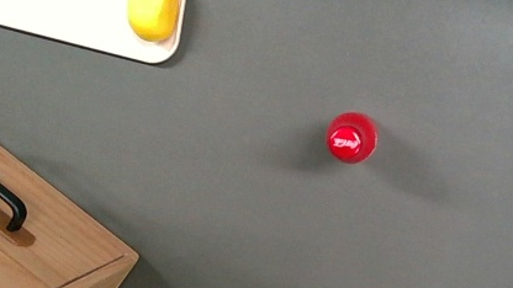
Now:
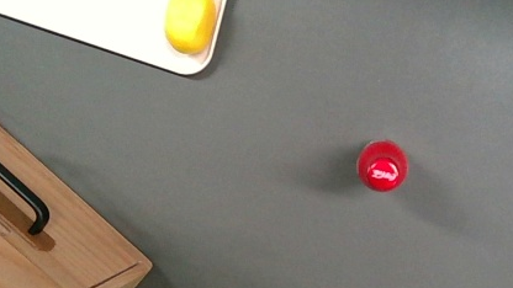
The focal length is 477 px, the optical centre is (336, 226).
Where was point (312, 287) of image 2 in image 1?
[298, 268]
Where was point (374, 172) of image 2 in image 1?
[336, 141]
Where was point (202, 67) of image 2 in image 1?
[170, 54]
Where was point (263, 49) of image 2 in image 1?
[229, 32]
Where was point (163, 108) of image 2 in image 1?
[135, 99]
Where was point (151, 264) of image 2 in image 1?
[137, 255]
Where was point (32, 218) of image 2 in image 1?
[9, 215]
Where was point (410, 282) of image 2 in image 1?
[395, 256]
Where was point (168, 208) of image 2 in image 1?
[149, 199]
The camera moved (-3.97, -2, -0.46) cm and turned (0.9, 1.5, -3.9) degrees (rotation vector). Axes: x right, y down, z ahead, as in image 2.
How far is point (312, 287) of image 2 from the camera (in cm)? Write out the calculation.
Match in image 1: (298, 268)
Lens distortion: small
Without the rotation = (298, 268) rotated by (-0.9, -1.5, 3.9) degrees = (282, 273)
Shift in x = 282 − 312 = -30 px
Pixels from centre = 282 − 336 = -54 px
Depth = (focal length × move right − pixels from centre × move ahead) ÷ shift = (477 × (-3.97) − (-54) × (-0.46)) ÷ (-30) = (-1893.69 − 24.84) ÷ (-30) = -1918.53 ÷ (-30) = 64.0 cm
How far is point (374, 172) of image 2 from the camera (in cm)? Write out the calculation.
Match in image 1: (336, 141)
Lens distortion: small
Without the rotation = (336, 141) rotated by (-0.9, -1.5, 3.9) degrees = (329, 148)
Shift in x = 329 − 374 = -45 px
Pixels from centre = 329 − 336 = -7 px
Depth = (focal length × move right − pixels from centre × move ahead) ÷ shift = (477 × (-3.97) − (-7) × (-0.46)) ÷ (-45) = (-1893.69 − 3.22) ÷ (-45) = -1896.91 ÷ (-45) = 42.2 cm
